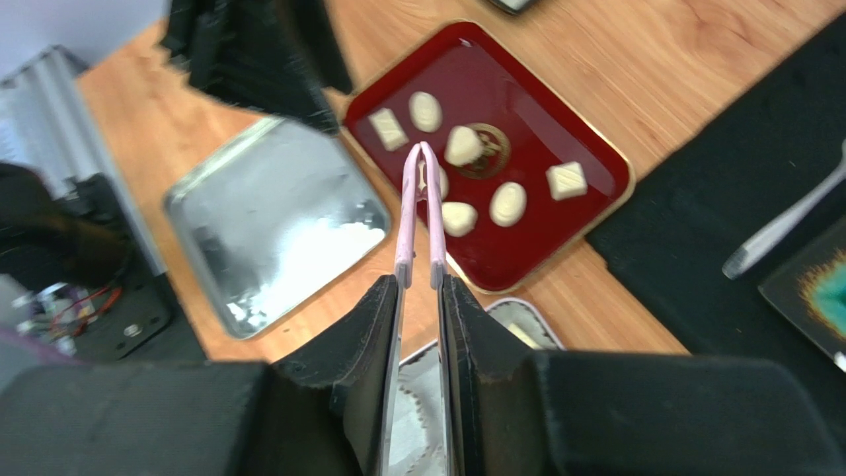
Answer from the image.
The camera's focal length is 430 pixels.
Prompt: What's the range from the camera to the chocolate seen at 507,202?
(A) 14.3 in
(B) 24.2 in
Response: A

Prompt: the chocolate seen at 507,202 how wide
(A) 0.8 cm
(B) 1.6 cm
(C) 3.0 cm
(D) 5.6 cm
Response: C

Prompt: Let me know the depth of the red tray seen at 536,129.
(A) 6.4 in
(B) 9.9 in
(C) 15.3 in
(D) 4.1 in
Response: C

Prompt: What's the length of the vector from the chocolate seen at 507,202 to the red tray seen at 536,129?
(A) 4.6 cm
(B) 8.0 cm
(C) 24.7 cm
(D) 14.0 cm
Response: B

